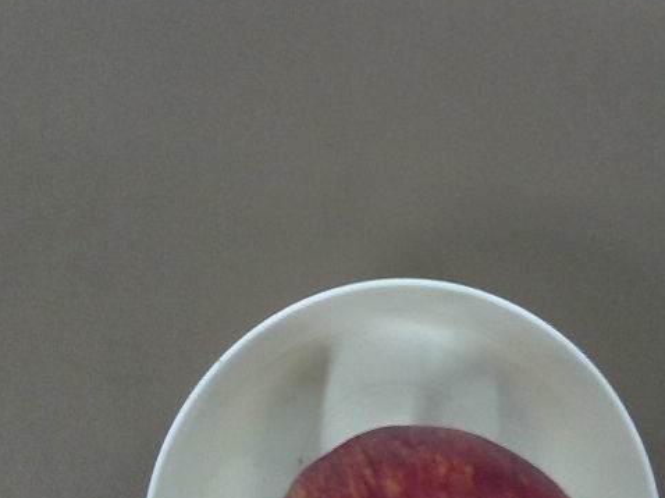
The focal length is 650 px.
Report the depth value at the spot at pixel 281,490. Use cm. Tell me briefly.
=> The distance from the camera to the spot at pixel 281,490 is 19.3cm.
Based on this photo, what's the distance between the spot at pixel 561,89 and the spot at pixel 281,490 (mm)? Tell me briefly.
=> From the spot at pixel 561,89 to the spot at pixel 281,490 it is 154mm.
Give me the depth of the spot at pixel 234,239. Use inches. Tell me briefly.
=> The camera is separated from the spot at pixel 234,239 by 8.4in.
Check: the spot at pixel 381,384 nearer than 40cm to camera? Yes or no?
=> yes
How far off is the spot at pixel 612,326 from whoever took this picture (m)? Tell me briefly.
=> From where the picture was taken, the spot at pixel 612,326 is about 0.200m away.
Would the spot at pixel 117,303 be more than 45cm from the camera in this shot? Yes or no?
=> no
